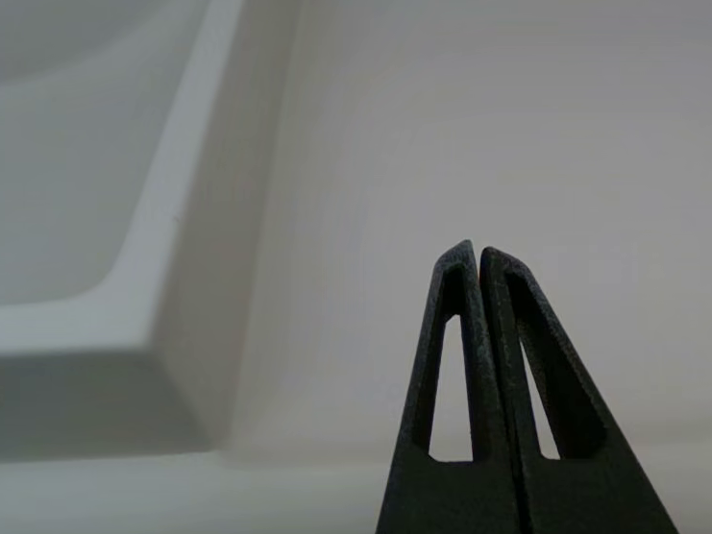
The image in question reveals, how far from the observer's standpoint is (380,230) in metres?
0.275

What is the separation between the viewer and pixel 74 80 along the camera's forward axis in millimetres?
432

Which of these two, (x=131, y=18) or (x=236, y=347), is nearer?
(x=236, y=347)

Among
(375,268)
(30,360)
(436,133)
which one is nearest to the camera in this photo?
(30,360)

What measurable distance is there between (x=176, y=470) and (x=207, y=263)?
0.067 metres

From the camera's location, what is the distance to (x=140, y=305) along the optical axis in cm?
17.2

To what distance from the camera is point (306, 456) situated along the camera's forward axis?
209 mm

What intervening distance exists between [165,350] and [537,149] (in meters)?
0.202

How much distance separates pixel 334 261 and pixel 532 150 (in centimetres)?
11.3

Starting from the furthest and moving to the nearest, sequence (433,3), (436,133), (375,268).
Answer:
(433,3)
(436,133)
(375,268)

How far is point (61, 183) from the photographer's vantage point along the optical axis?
0.369m

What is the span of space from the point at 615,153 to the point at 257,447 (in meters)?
0.210

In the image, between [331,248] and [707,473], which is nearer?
[707,473]

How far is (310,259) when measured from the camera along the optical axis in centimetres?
27.0

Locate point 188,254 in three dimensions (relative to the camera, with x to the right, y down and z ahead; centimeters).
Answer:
(-4.9, -0.4, 19.5)

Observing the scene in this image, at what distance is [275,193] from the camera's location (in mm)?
299

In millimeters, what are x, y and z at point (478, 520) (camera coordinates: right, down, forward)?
(14, 29, 68)

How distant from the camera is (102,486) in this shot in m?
0.202

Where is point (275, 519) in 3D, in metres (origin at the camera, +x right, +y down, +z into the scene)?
(-0.024, 0.076, 0.188)

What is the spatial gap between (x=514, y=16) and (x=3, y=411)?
13.12 inches

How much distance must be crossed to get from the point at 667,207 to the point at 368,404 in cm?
15.9

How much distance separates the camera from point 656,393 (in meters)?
0.207

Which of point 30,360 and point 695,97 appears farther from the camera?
point 695,97
